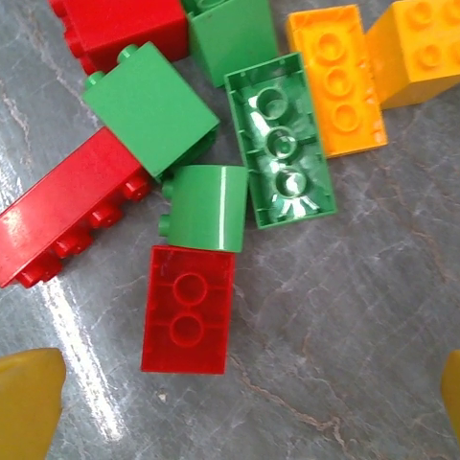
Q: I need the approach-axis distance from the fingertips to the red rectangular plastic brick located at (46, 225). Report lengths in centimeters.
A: 4.6 cm
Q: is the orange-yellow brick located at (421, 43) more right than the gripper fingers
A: Yes
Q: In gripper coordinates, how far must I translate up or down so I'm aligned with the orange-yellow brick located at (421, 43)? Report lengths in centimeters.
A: Up 7.3 cm
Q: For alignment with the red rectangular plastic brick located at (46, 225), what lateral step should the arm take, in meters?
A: Left 0.071 m
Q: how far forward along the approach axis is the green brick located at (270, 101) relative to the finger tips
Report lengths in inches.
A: 3.6 in
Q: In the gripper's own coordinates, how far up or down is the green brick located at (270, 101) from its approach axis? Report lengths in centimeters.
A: Up 5.2 cm
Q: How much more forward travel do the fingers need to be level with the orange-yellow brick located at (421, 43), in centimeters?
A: 9.1 cm
